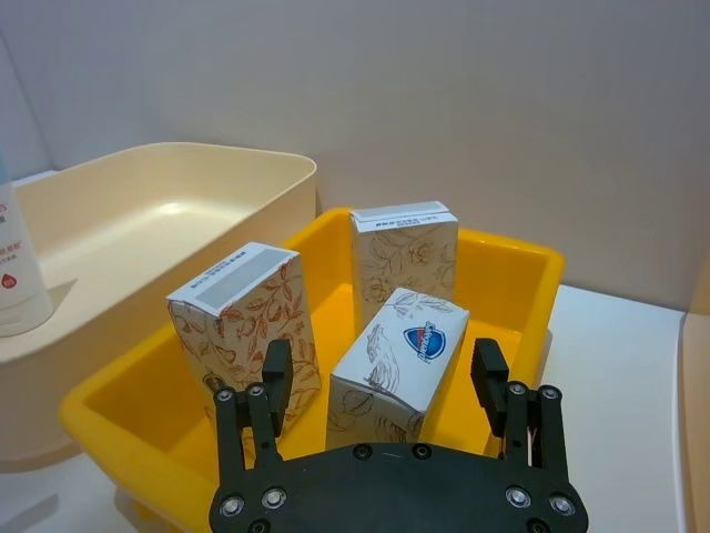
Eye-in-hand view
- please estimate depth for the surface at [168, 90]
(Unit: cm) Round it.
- Maybe 50 cm.
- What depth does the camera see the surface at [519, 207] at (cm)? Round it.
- It's about 37 cm away.
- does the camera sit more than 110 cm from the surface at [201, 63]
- No.
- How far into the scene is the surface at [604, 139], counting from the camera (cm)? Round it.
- It's about 32 cm away.
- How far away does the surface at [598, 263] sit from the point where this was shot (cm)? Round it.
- The surface at [598, 263] sits about 36 cm away.
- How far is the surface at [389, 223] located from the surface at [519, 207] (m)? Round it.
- Estimated: 0.17 m.
